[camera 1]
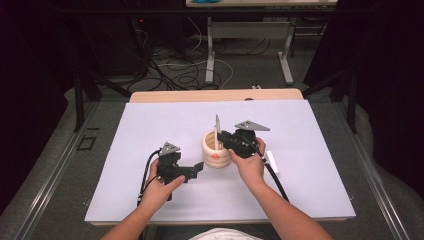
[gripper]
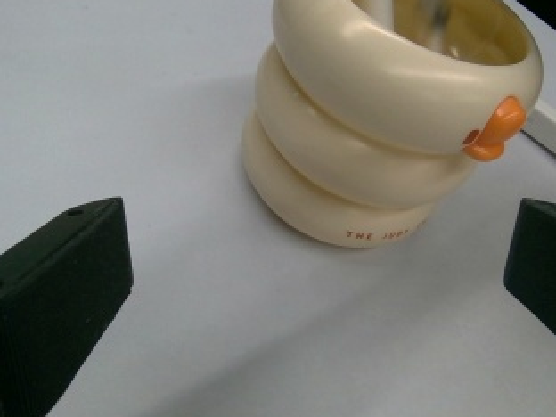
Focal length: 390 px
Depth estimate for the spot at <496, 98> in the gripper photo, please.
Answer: It's about 4.4 inches away.
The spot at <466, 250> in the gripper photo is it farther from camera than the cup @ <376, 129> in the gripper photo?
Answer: yes
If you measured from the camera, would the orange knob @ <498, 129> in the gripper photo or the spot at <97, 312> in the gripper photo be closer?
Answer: The nearer one is the spot at <97, 312> in the gripper photo.
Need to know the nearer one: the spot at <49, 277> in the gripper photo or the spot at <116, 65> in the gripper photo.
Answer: The spot at <49, 277> in the gripper photo, I think.
